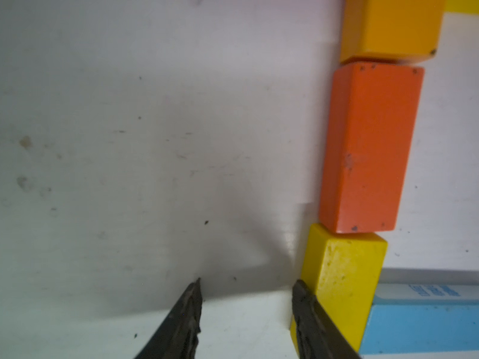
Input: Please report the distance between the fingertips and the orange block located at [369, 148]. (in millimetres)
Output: That's about 78 mm.
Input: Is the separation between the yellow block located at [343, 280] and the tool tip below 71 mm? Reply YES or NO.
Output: YES
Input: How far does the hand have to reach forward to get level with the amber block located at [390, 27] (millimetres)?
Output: 17 mm.
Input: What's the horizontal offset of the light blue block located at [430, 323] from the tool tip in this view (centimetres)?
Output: 9.2 cm to the right or so.
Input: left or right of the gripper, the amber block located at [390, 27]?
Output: Right, that's it.
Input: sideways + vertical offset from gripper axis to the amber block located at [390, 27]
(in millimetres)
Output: Move the gripper 46 mm to the right and 99 mm up.
